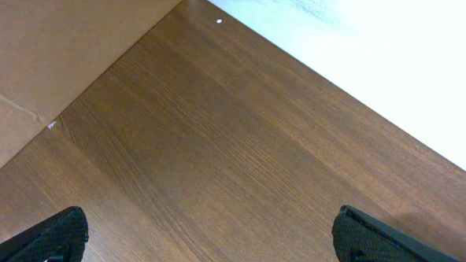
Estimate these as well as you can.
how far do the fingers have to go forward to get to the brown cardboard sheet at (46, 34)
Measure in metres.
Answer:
The brown cardboard sheet at (46, 34): 0.344 m.
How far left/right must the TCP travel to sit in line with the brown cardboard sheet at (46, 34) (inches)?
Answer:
About 10.3 in to the left, I think.
